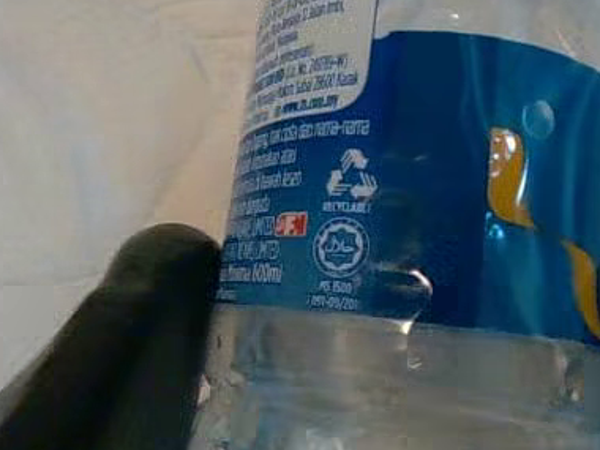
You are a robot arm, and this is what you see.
- Give the depth of the bottle located at (x=428, y=212) relative to the camera. (in mm)
- I'd estimate 73 mm.
- Between the point at (x=458, y=185) and the bottle located at (x=428, y=212), what's the distance? (in mm)
- About 5 mm.
- What's the depth to the point at (x=163, y=29)? (in mm)
- Around 159 mm.
- Checking: how far is the point at (x=529, y=310) from the point at (x=100, y=393)? (in mm)
- Approximately 47 mm.
